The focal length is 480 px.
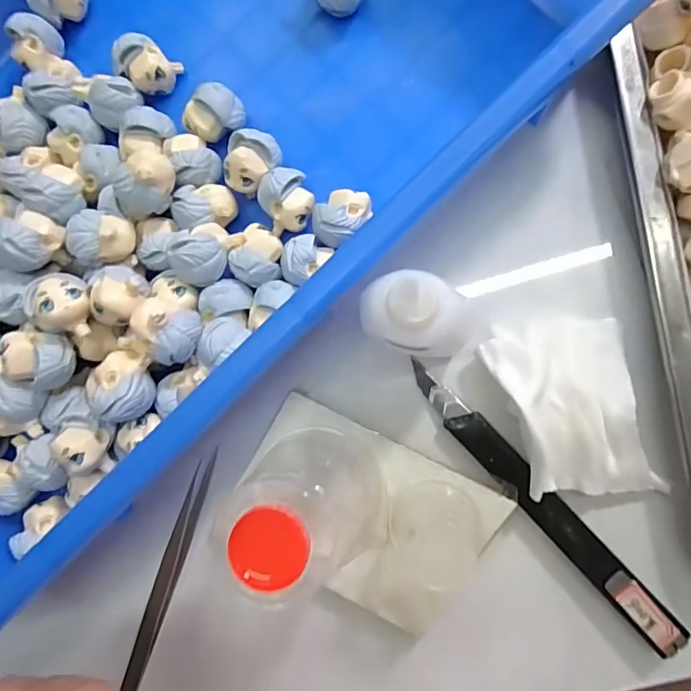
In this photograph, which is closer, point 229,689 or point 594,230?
point 594,230

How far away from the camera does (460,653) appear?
0.703 ft

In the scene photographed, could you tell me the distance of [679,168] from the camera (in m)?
0.175

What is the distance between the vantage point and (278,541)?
0.155 meters

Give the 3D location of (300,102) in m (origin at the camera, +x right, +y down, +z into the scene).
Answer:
(-0.022, -0.119, 0.230)

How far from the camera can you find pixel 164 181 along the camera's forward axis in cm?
20.3

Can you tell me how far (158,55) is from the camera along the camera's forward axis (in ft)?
0.742

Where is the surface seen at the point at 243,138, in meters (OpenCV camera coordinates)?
(-0.045, -0.092, 0.210)

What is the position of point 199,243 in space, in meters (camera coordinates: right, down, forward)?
(-0.060, -0.043, 0.201)

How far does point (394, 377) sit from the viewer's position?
8.56 inches

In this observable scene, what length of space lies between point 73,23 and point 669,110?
290mm

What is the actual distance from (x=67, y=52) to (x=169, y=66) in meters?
0.068

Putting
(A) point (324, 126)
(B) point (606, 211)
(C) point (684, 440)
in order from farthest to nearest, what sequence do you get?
(A) point (324, 126) > (B) point (606, 211) > (C) point (684, 440)

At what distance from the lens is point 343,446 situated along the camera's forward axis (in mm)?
213

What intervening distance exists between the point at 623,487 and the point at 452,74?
199 millimetres

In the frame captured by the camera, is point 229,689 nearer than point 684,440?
No

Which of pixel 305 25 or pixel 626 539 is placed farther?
pixel 305 25

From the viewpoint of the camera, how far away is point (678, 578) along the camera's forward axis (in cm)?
19.7

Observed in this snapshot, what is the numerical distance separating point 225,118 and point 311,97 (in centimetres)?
4.4

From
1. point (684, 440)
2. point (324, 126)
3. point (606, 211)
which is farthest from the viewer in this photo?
point (324, 126)

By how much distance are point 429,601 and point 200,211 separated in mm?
194

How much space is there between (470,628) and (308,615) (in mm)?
72

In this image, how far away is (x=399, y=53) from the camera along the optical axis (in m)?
0.222
